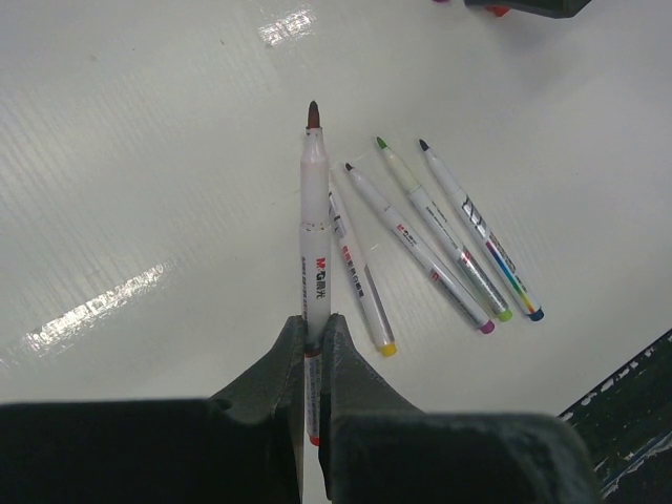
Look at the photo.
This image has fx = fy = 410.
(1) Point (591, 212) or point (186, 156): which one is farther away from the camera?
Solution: point (591, 212)
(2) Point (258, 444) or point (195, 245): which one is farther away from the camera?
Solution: point (195, 245)
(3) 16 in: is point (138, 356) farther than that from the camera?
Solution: no
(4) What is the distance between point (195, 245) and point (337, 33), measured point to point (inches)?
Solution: 5.4 in
